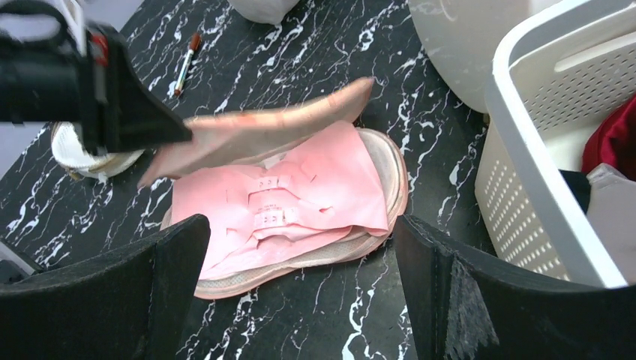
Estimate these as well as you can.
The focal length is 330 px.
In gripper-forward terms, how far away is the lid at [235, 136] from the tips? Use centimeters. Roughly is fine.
19 centimeters.

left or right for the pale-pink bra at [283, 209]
Left.

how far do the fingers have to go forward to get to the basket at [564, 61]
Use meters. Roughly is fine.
0.14 meters.

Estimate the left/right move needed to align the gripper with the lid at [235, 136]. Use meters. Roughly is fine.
Left 0.08 meters.

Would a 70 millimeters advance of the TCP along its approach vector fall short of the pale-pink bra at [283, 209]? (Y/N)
Y.

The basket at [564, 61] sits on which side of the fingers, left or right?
Right.

